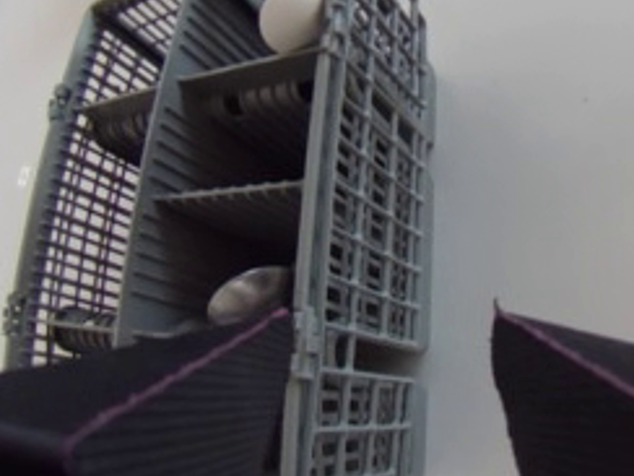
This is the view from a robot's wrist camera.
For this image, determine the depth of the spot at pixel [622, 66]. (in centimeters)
~24.8 cm
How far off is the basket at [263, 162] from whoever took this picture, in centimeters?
~26.9 cm
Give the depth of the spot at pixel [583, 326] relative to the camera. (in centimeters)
~23.1 cm
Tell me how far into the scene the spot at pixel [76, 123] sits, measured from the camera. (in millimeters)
~263 mm
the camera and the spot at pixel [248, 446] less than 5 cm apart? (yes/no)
no
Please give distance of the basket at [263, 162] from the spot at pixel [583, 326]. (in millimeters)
~160 mm
